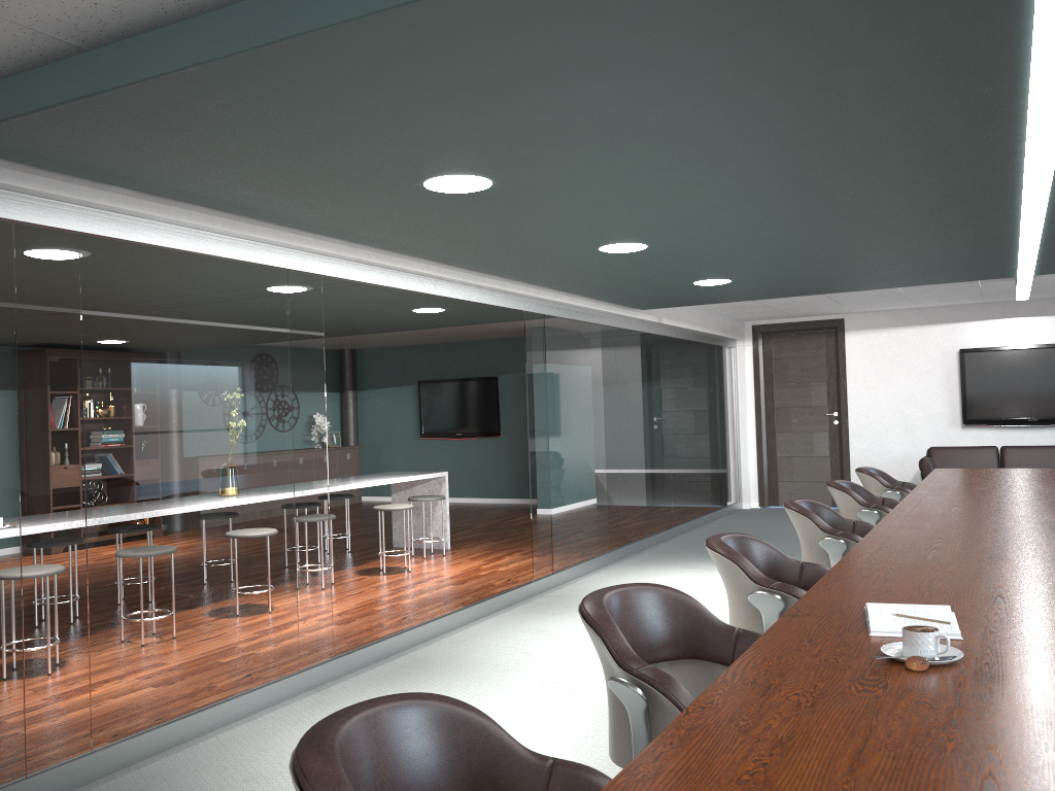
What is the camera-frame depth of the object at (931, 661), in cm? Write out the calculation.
Edge pixels: (873, 657), (962, 657)
Real span across the line of sight ≈ 16.6 cm
Apparent span = 962 − 873 = 89 px
Focal length ≈ 910 px
Depth = focal length × real span ÷ apparent span = 910 × 16.6 ÷ 89 = 169.7 cm
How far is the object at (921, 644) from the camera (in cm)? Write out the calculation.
Edge pixels: (881, 647), (962, 652)
Real span across the line of sight ≈ 15.6 cm
Apparent span = √((962 − 881)² + (652 − 647)²) = 81 px
Depth = focal length × real span ÷ apparent span = 910 × 15.6 ÷ 81 = 175.3 cm
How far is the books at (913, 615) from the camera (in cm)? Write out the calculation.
Edge pixels: (866, 619), (957, 622)
Real span across the line of sight ≈ 20.3 cm
Apparent span = √((957 − 866)² + (622 − 619)²) = 91 px
Depth = focal length × real span ÷ apparent span = 910 × 20.3 ÷ 91 = 203.0 cm
